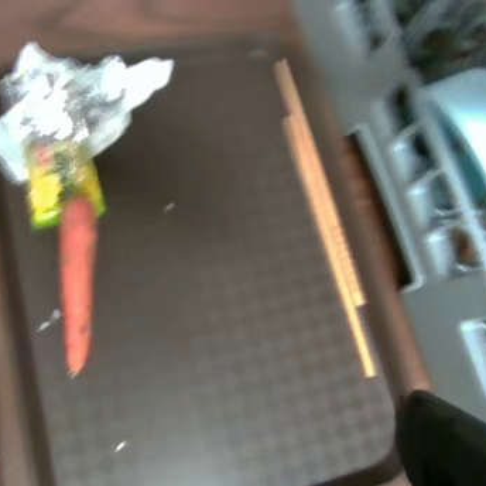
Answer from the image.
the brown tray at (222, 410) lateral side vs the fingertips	right
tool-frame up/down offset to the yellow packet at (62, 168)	down: 0.029 metres
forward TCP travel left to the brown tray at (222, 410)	0.197 metres
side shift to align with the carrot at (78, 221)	left: 0.087 metres
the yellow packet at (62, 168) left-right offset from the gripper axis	left: 0.105 metres
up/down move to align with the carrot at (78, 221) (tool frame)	down: 0.060 metres
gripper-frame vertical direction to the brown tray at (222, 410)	down
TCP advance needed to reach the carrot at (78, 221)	0.256 metres
